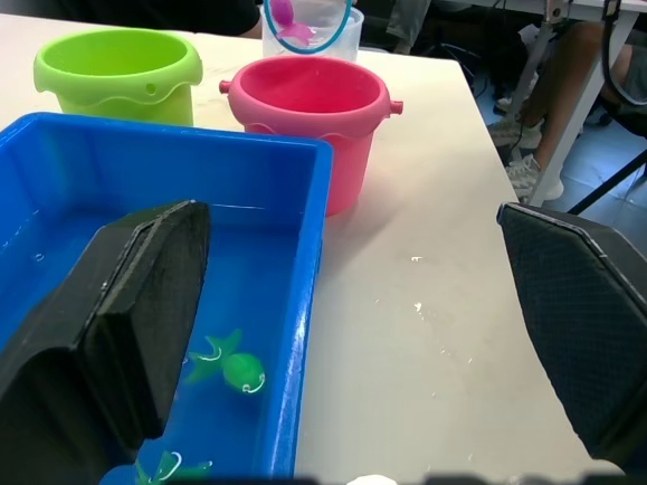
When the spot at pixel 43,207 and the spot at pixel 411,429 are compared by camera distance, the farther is the spot at pixel 43,207.
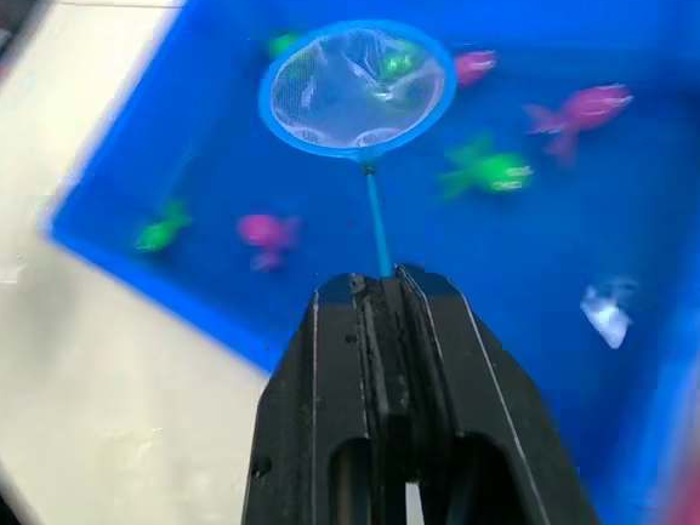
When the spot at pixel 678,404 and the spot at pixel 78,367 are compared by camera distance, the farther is the spot at pixel 78,367.
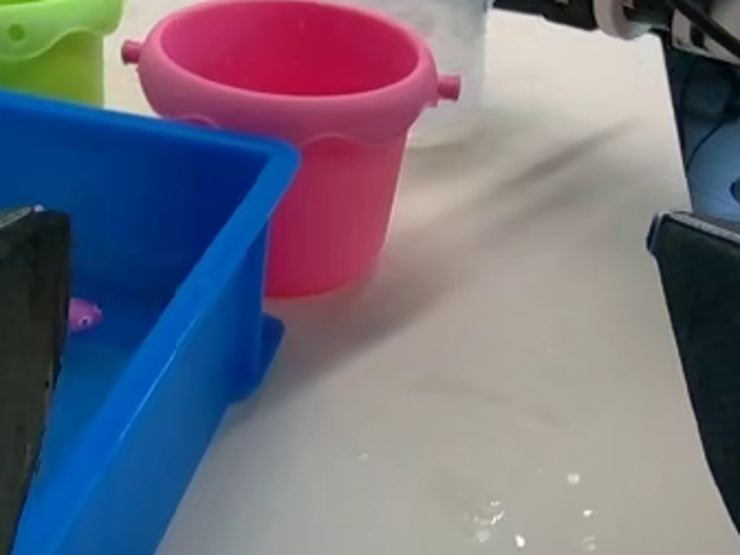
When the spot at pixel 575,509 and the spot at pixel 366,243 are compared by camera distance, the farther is the spot at pixel 366,243.
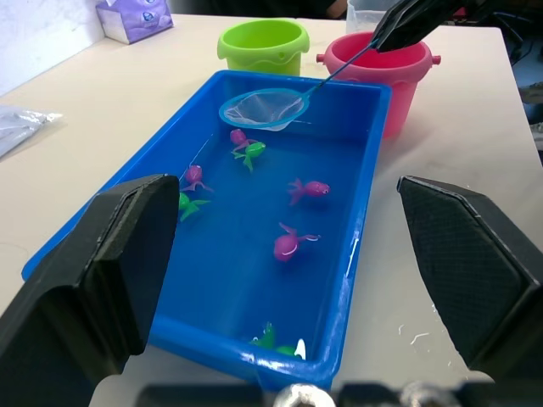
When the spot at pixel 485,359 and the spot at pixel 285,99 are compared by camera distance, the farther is the spot at pixel 285,99.
